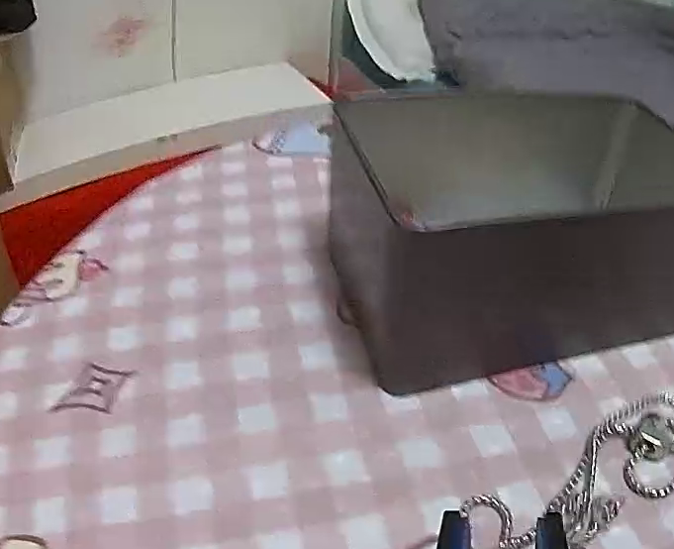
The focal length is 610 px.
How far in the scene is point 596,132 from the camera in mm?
262

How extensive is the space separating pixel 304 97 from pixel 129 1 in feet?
1.51

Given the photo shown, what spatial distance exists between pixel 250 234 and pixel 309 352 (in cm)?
7.8

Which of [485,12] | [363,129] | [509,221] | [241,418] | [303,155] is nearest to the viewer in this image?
[509,221]

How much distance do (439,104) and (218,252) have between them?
110 mm

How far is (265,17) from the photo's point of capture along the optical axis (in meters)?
1.32

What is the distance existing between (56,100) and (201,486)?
4.235 feet

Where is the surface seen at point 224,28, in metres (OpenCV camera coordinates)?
(-0.280, -0.555, 1.303)

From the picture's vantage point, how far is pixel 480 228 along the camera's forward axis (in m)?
0.16

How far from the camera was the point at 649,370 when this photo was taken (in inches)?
8.14

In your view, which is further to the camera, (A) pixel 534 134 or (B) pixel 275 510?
(A) pixel 534 134

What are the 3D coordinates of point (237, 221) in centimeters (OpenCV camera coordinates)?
(-4.7, -2.5, 28.1)

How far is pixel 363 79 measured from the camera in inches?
51.52

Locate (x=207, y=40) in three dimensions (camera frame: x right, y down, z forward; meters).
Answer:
(-0.315, -0.528, 1.304)

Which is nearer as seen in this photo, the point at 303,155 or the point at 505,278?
the point at 505,278

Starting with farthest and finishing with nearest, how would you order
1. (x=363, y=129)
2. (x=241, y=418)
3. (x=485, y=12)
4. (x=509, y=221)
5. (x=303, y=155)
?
1. (x=485, y=12)
2. (x=303, y=155)
3. (x=363, y=129)
4. (x=241, y=418)
5. (x=509, y=221)

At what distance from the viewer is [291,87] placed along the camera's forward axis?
1.25 metres

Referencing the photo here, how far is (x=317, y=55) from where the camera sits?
56.46 inches

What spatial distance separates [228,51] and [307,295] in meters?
1.24

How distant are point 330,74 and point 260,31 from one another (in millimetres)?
216

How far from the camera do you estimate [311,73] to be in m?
1.46

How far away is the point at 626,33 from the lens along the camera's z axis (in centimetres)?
120.8

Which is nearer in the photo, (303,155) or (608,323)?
(608,323)
